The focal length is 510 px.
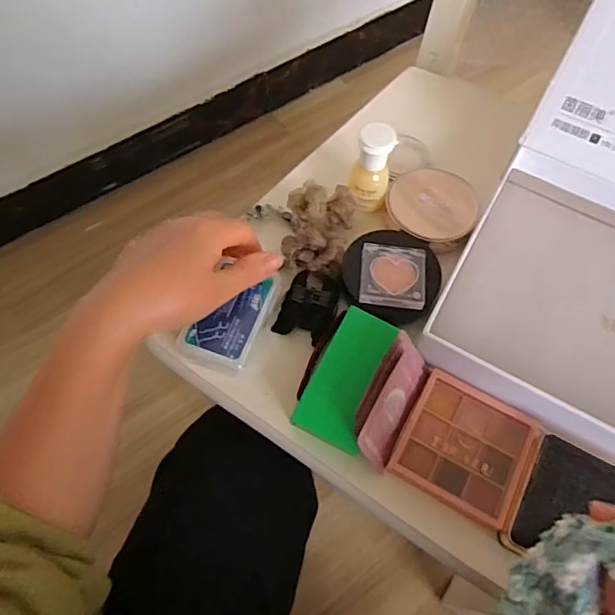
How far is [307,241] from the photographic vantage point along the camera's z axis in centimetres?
37.7

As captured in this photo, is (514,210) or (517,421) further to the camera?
(514,210)

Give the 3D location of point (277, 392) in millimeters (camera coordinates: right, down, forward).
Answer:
(-21, 60, 356)

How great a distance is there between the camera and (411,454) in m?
0.328

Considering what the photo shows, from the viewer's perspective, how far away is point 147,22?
0.786 meters

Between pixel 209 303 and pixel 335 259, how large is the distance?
0.111m

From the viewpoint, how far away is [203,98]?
0.926m

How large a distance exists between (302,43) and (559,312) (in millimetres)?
786

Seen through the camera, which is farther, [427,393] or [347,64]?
[347,64]

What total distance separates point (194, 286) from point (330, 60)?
87.0cm

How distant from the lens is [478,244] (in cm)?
40.6

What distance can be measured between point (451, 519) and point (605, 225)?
271 mm

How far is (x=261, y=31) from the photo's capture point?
2.941 feet

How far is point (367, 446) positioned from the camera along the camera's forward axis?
1.004 ft

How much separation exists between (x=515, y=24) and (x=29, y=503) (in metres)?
0.597

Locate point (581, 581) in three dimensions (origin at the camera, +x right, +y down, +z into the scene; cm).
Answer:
(10.3, 10.3, 19.0)

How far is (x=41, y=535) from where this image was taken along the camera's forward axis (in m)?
0.301

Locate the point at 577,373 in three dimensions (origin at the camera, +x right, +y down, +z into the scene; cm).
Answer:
(19.6, 4.8, 36.8)

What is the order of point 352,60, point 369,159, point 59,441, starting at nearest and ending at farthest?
point 59,441, point 369,159, point 352,60

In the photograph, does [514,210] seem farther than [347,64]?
No

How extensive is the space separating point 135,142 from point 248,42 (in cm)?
26.8

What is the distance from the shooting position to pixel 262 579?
399mm

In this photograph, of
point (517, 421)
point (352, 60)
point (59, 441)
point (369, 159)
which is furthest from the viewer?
point (352, 60)
